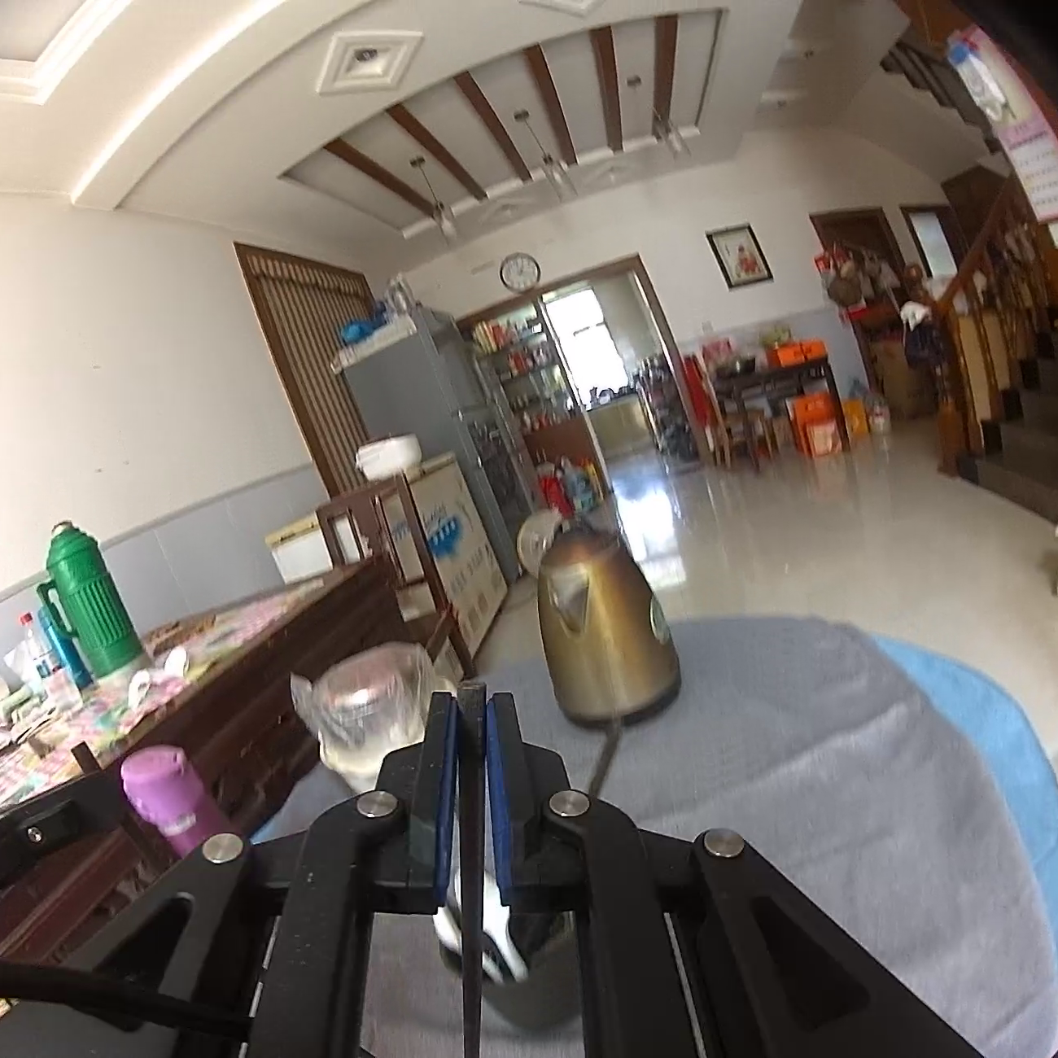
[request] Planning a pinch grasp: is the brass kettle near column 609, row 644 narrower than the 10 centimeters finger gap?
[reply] No.
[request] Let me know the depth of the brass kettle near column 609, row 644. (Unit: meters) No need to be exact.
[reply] 0.50 meters.
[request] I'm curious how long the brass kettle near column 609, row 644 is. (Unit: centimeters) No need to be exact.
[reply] 22 centimeters.
